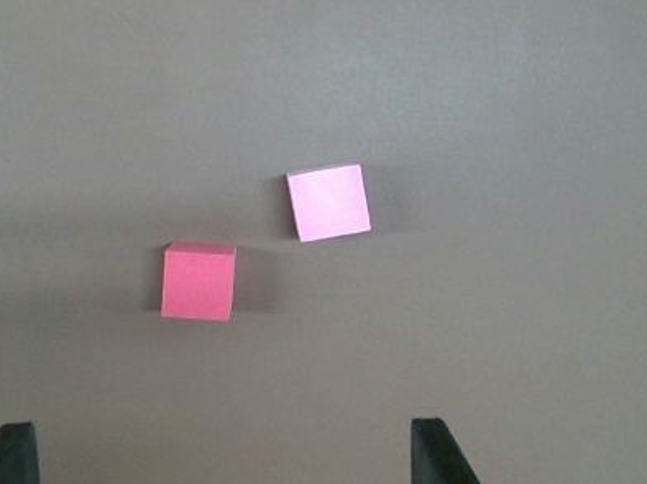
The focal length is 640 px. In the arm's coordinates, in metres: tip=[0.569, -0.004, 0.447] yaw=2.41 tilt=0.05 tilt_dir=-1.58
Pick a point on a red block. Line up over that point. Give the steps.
Red block: at (199, 281)
Going straight down, the gripper lands at: (268, 222)
Gap right in the image ~ -0.060 m
Gap up in the image ~ -0.044 m
Image right, in the arm's axes = (cos(yaw), sin(yaw)) = (cos(2.41), sin(2.41)) = (-0.744, 0.668)
Image up, in the arm's axes = (-sin(yaw), cos(yaw)) = (-0.668, -0.744)
Move = gap right * image right + gap up * image up = -0.060 * (-0.744, 0.668) + (-0.044) * (-0.668, -0.744) = (0.074, -0.007) m
New position = tip + move = (0.569, -0.004) + (0.074, -0.007) = (0.643, -0.011) m
Length of the move = sqrt(0.074**2 + (-0.007)**2) = 0.074 m
Lined up to begin with (within 0.02 m)? 0.074 >= 0.02, so no
